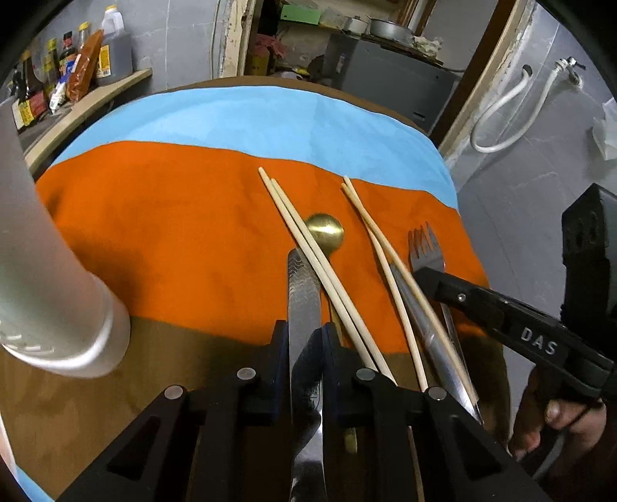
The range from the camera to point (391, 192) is 21 centimetres.
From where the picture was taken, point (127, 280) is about 12 centimetres away.
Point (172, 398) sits 6 centimetres from the camera.
